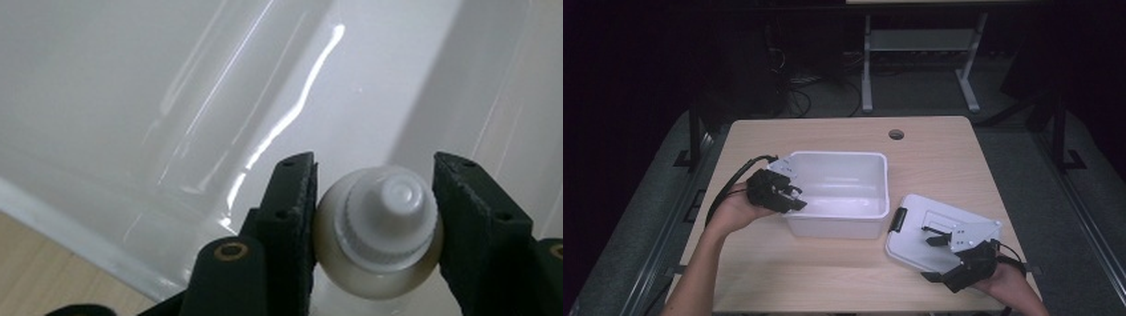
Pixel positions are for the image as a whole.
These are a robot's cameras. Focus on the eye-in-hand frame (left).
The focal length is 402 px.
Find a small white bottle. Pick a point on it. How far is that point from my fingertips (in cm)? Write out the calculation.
Where the fingertips would meet: at (373, 185), depth ≈ 11.4 cm
Small white bottle: at (377, 234), depth ≈ 8.1 cm
Ahead = object depth − fingertip depth = 8.1 − 11.4 = -3.3 cm
Right of the fingertips ≈ -0.2 cm
Down from the fingertips ≈ 0.8 cm
Total distance = √(ahead² + right² + down²) = √((-3.3)² + (-0.2)² + 0.8²) = 3.4 cm
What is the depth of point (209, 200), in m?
0.22
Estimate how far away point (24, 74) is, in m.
0.14
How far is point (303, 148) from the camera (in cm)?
22.6
